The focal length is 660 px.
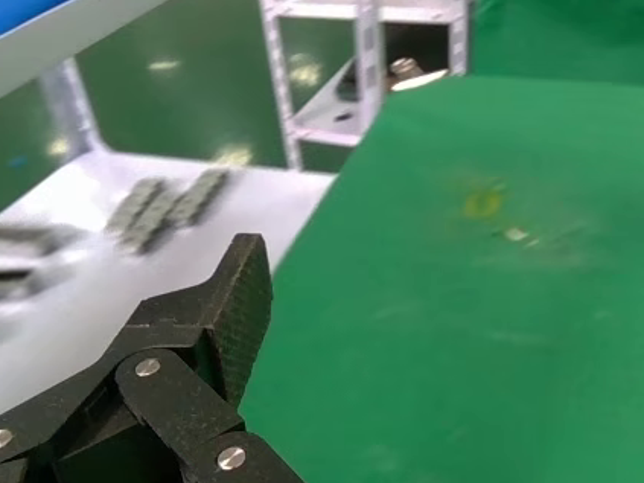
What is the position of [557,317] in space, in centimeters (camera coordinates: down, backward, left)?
(5.7, -47.3, -17.5)

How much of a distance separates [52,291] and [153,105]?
1.741 metres

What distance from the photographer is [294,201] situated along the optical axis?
77.6 cm

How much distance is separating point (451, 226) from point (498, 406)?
190 mm

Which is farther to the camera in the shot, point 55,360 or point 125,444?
point 55,360

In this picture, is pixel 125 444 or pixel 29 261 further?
pixel 29 261

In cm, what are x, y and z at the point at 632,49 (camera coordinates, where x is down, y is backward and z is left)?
(-32.8, -104.9, -52.9)

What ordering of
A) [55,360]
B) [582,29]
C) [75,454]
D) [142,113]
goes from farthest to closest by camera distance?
[142,113] > [582,29] > [55,360] > [75,454]

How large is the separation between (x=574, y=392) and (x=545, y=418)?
3.0 centimetres

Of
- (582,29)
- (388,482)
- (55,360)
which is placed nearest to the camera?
(388,482)

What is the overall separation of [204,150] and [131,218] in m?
1.345

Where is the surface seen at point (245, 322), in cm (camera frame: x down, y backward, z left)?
(1.7, -14.3, 1.5)

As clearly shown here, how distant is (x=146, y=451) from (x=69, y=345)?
556 mm

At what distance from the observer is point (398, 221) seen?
22.96 inches

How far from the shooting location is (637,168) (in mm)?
602

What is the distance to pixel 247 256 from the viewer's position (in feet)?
0.486

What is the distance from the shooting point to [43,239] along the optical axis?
72.8 centimetres

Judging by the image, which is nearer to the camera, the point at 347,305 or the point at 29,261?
the point at 347,305

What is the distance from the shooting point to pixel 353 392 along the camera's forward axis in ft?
1.469

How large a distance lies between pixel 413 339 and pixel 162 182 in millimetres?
442

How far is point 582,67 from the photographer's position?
110.2 cm

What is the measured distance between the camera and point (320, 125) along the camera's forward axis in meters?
1.422

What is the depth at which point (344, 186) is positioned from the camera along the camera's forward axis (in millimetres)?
631
